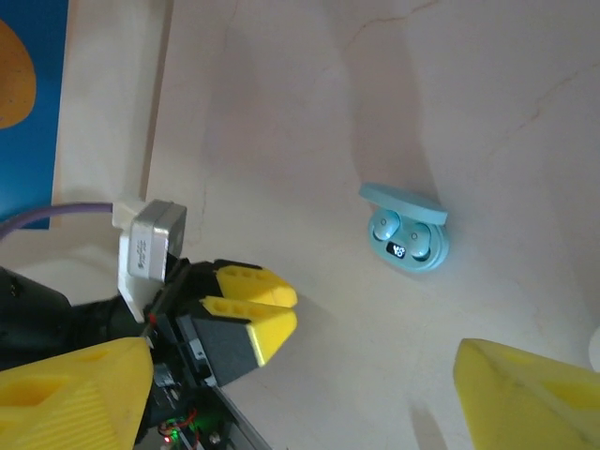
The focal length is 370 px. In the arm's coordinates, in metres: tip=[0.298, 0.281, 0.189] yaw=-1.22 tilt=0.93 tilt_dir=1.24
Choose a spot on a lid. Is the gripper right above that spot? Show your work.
Lid: pixel (407, 203)
Going straight down, the gripper lands at: (518, 296)
Error right in the picture: about -0.042 m
Error up in the picture: about 0.054 m
Picture right, in the arm's axes = (cos(yaw), sin(yaw)) = (cos(-1.22), sin(-1.22)) = (0.344, -0.939)
Picture up, in the arm's axes = (-sin(yaw), cos(yaw)) = (0.939, 0.344)
Move = error right * picture right + error up * picture up = -0.042 * (0.344, -0.939) + 0.054 * (0.939, 0.344) = (0.036, 0.058) m
New position = tip + move = (0.298, 0.281) + (0.036, 0.058) = (0.334, 0.339) m
Distance to move = sqrt(0.036^2 + 0.058^2) = 0.068 m
Lined up (within 0.02 m)? 0.068 >= 0.02, so no
